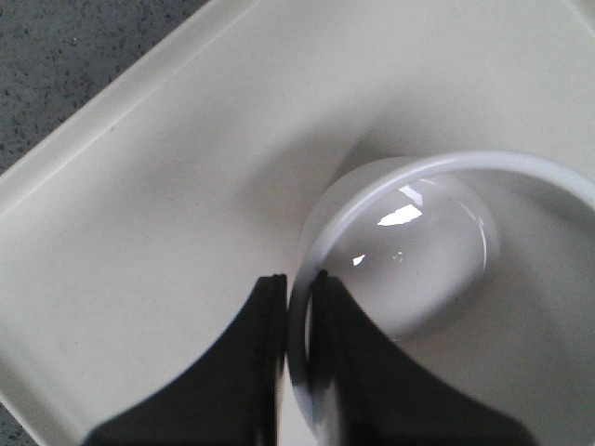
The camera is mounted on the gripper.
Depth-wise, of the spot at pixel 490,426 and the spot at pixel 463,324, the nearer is the spot at pixel 490,426.
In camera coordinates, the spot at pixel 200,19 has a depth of 190 mm.
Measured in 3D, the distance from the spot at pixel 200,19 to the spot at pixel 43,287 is 132 mm.
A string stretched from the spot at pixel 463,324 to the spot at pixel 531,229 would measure 48 mm.
